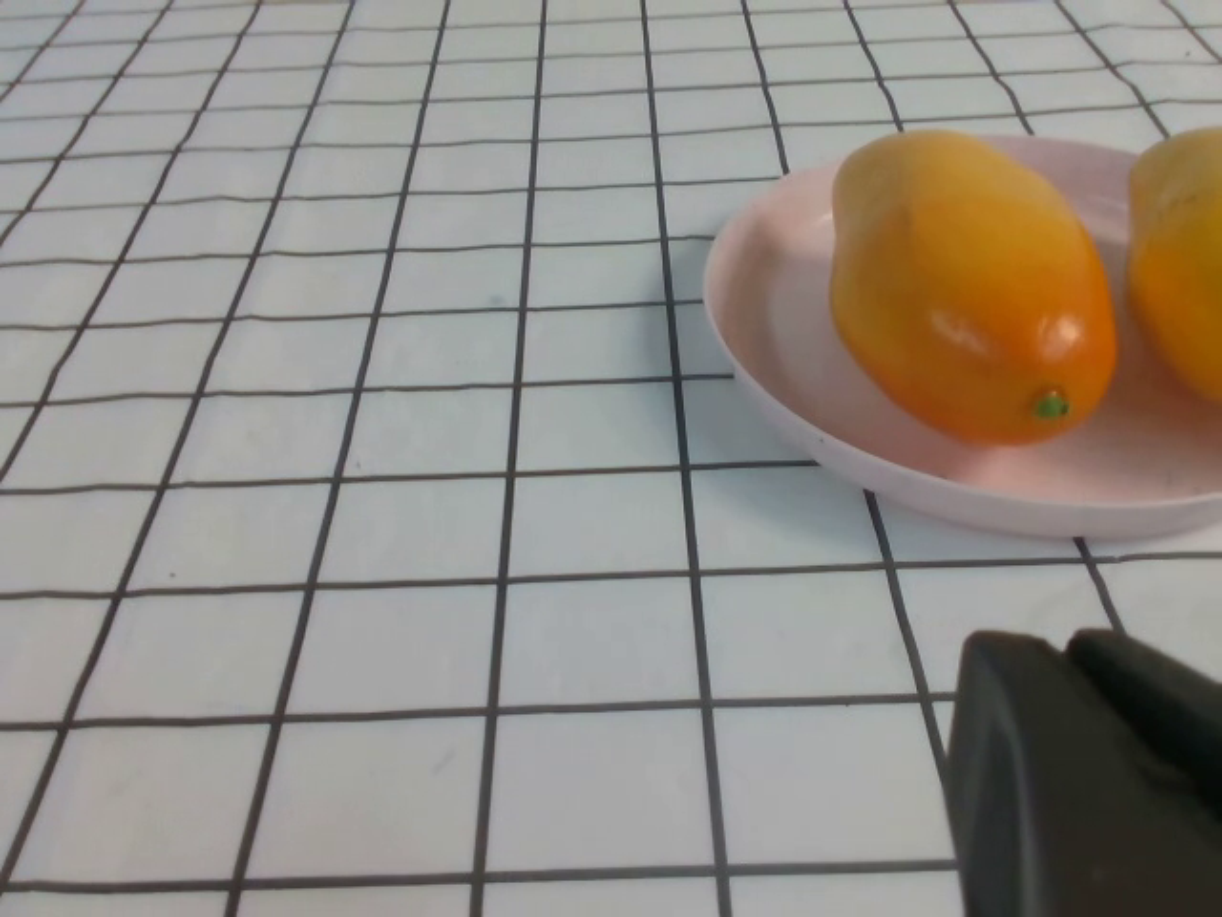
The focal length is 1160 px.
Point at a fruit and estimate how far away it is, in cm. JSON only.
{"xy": [969, 295], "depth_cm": 28.2}
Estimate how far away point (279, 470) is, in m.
0.330
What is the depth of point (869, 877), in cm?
23.1
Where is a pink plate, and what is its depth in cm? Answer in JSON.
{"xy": [1135, 472], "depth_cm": 30.9}
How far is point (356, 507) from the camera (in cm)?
31.7
